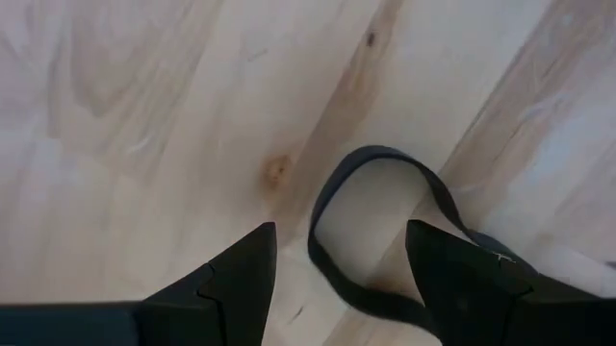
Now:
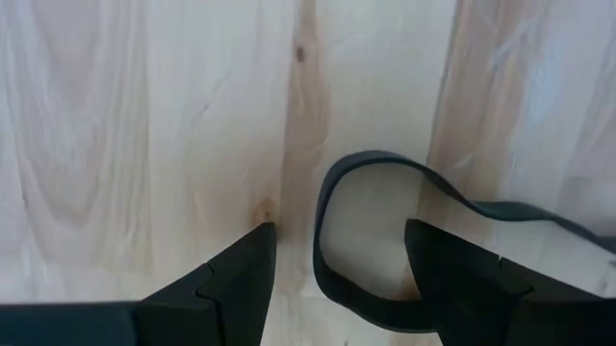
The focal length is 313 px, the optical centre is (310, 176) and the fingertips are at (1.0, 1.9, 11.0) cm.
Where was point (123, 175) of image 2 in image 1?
[160, 84]
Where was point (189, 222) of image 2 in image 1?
[205, 151]
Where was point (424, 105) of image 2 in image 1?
[455, 128]
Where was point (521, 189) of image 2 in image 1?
[501, 228]
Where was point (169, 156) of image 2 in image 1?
[211, 85]
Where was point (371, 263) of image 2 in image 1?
[351, 246]
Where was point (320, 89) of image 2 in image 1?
[375, 75]
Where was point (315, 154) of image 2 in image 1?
[346, 131]
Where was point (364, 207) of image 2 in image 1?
[367, 195]
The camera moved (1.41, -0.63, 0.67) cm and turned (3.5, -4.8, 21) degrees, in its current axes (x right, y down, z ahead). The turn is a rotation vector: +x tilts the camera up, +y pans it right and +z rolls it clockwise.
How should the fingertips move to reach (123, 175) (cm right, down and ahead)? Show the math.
Same point in image 1: (160, 84)
Lens distortion: small
Corrected for the turn = (160, 84) rotated by (-3.5, 4.8, -21) degrees = (174, 159)
Shift in x = 174 - 123 = 51 px
Pixels from centre = 174 - 310 = -136 px
Depth = (focal length * move right - pixels from centre * move ahead) / shift = (313 * 1.41 - (-136) * 0.67) / 51 = (441.33 - (-91.12)) / 51 = 532.45 / 51 = 10.4 cm
Right of the camera = (x - centre x) * depth / focal length = (123 - 310) * 10.4 / 313 = -6.2 cm
Down from the camera = (y - centre y) * depth / focal length = (175 - 176) * 10.4 / 313 = 0.0 cm
From the fingertips = (right, down, depth) - fingertips = (-6.2, 0.0, 10.4) - (1.0, 1.9, 11.0) = (-7.2, -1.9, -0.6) cm
Would closing now pinch that exact spot? no
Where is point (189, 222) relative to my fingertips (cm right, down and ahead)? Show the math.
Same point in image 1: (205, 151)
Lens distortion: small
Corrected for the turn = (205, 151) rotated by (-3.5, 4.8, -21) degrees = (234, 204)
Shift in x = 234 - 189 = 45 px
Pixels from centre = 234 - 310 = -76 px
Depth = (focal length * move right - pixels from centre * move ahead) / shift = (313 * 1.41 - (-76) * 0.67) / 45 = (441.33 - (-50.92)) / 45 = 492.25 / 45 = 10.9 cm
Right of the camera = (x - centre x) * depth / focal length = (189 - 310) * 10.9 / 313 = -4.2 cm
Down from the camera = (y - centre y) * depth / focal length = (222 - 176) * 10.9 / 313 = 1.6 cm
From the fingertips = (right, down, depth) - fingertips = (-4.2, 1.6, 10.9) - (1.0, 1.9, 11.0) = (-5.2, -0.3, -0.1) cm
Would closing now pinch that exact spot? no
